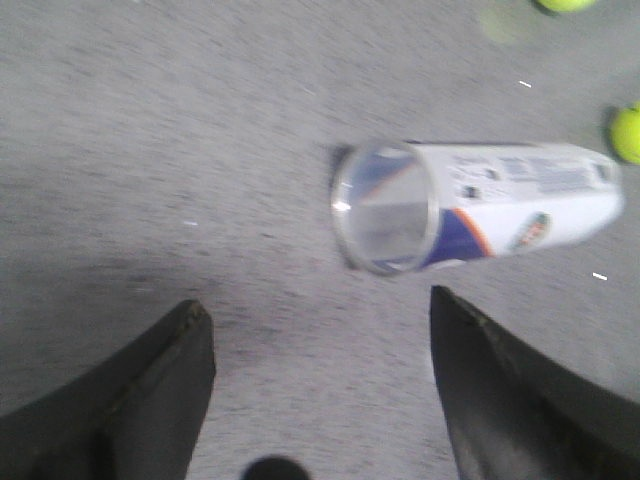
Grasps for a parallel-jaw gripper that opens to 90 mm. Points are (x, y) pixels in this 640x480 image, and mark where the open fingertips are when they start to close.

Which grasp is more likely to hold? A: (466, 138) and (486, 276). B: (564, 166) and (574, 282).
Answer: A

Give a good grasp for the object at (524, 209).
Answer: [[491, 135], [510, 278]]

